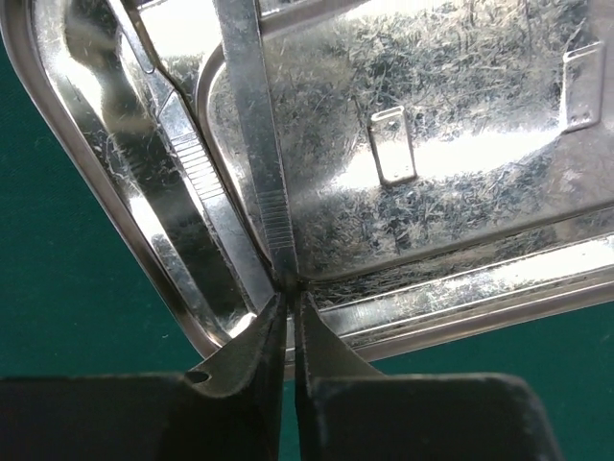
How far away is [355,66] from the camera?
0.109 m

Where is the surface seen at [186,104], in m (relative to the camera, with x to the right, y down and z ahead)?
(-0.039, -0.039, 0.113)

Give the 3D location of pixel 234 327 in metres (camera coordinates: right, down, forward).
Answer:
(-0.033, 0.039, 0.156)

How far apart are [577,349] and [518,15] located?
0.487 ft

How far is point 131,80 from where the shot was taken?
10.9 cm

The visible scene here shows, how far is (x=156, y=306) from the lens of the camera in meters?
0.151

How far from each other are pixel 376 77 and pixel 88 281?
0.128 m

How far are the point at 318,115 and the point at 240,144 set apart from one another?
0.027 metres

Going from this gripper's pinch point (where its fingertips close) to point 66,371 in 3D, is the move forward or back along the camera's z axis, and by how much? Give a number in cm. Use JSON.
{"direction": "forward", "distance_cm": 1.9}

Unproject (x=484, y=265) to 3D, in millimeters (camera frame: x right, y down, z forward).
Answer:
(67, 13, 146)

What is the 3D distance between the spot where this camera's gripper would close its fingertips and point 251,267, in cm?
2.0

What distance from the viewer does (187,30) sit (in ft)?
0.340

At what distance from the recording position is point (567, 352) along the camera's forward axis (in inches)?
6.80

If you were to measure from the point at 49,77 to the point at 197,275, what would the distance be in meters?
0.077

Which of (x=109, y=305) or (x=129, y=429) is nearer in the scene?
(x=129, y=429)

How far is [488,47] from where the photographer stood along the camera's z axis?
0.353 ft

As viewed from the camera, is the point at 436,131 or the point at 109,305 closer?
the point at 436,131

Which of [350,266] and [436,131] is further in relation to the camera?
[350,266]

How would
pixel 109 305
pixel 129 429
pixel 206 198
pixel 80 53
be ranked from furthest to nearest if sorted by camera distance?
pixel 109 305, pixel 206 198, pixel 80 53, pixel 129 429

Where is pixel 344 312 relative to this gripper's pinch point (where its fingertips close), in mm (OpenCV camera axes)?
(21, 8, 7)

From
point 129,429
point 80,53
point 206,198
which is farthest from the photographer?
point 206,198

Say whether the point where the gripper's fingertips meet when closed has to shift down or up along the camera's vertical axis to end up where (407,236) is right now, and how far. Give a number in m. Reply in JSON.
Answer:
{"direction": "up", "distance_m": 0.023}

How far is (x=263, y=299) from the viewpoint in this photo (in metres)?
0.149

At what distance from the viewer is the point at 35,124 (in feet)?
0.373

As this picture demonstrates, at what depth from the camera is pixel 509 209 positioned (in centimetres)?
13.4

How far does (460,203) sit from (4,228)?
16.2 centimetres

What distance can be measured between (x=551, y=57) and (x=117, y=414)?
13.5 cm
